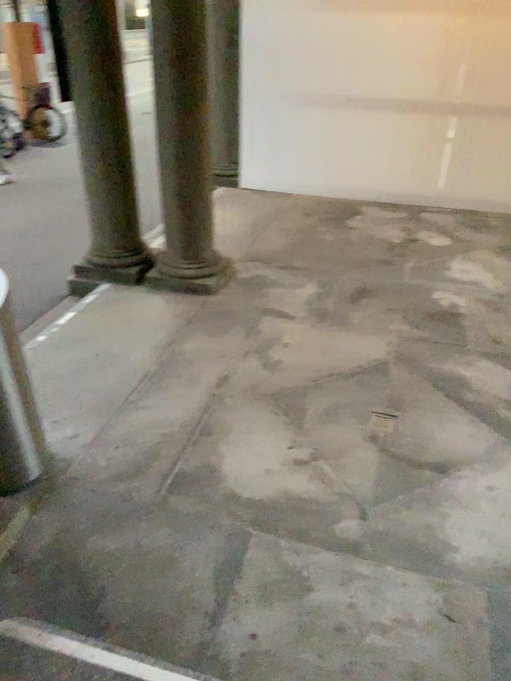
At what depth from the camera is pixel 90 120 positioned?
4.37 m

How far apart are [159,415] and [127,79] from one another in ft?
8.32

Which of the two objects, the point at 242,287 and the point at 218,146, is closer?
the point at 218,146

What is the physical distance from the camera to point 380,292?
468 cm

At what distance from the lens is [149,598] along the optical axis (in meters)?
2.27

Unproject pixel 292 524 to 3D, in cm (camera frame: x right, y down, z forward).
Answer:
(18, 88, 261)

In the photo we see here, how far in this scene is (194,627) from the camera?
2164 mm

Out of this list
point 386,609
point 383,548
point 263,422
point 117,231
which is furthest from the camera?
point 117,231

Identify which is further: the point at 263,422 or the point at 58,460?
the point at 263,422

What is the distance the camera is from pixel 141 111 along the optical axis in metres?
4.22

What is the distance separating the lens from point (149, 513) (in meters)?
2.64

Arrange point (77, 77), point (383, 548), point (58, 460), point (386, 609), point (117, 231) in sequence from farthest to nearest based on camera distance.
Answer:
1. point (117, 231)
2. point (77, 77)
3. point (58, 460)
4. point (383, 548)
5. point (386, 609)

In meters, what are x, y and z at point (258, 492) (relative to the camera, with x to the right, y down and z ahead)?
(0.02, 0.78, 2.77)

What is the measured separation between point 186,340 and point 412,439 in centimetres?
169

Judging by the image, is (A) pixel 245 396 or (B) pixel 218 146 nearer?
(A) pixel 245 396

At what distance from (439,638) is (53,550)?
5.32 feet

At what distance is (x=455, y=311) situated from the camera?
4410mm

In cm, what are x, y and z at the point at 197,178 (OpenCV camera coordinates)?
(-44, -119, 433)

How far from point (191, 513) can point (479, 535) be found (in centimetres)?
132

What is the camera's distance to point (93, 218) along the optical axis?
4684mm

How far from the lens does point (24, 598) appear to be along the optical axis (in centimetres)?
227

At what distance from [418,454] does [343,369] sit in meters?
0.85

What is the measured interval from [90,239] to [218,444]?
2.48 metres
